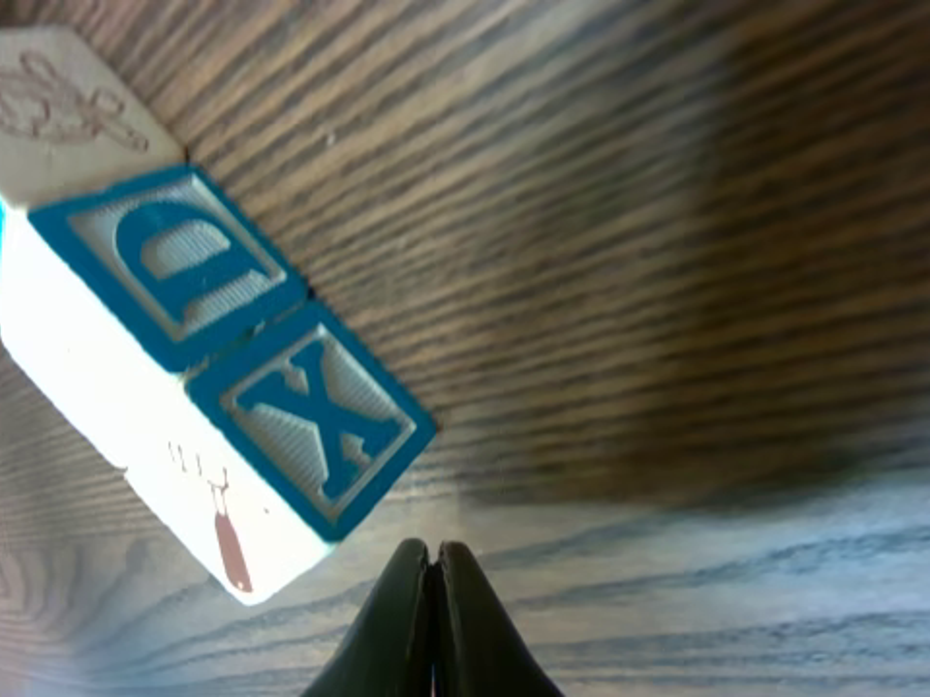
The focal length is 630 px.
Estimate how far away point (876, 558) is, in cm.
7.7
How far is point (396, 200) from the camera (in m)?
0.087
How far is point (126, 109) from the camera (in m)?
0.099
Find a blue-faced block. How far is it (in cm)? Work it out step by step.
Position in the image: (316, 417)
Opposite edges: (248, 345), (387, 488)
Size in pixels = √((387 − 248)² + (488 − 345)²) = 199 px
Physical size ≈ 2.9 cm
Depth = focal length × physical size / size in pixels = 630 × 2.9 / 199 = 9.2 cm
